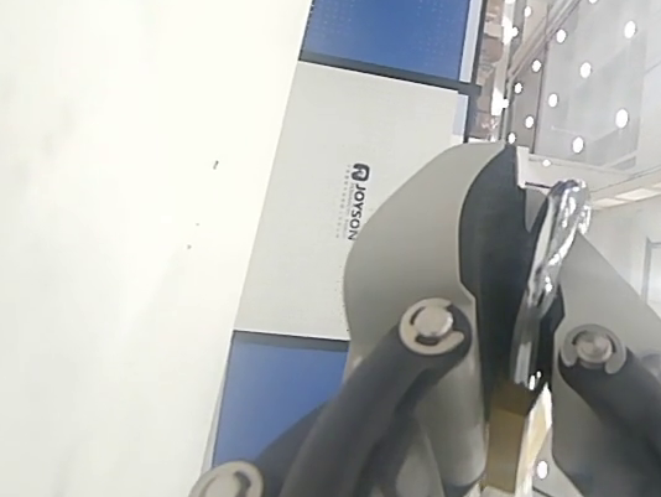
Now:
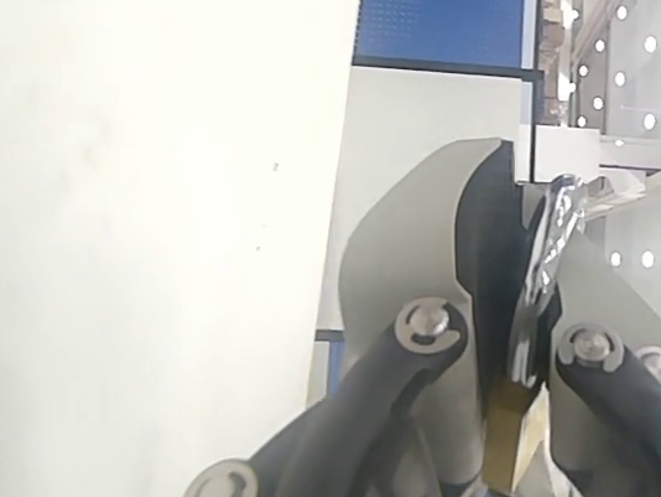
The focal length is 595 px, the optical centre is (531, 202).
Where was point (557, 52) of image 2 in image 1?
[494, 67]
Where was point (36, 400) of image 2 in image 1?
out of view
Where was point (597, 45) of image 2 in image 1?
[533, 65]
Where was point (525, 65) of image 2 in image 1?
[463, 77]
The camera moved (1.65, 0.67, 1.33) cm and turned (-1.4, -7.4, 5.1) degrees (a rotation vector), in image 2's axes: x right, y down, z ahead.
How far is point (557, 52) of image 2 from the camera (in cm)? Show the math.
Match in image 1: (494, 67)
Lens distortion: small
Corrected for the turn = (494, 67) rotated by (1.4, 7.4, -5.1) degrees = (558, 52)
Disparity in x = 558 - 557 = 1 px, too small to triangulate
Depth ≈ 640.3 cm
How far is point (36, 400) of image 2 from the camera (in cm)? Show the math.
Match in image 1: out of view, so can't triangulate
Depth ≈ 19.2 cm
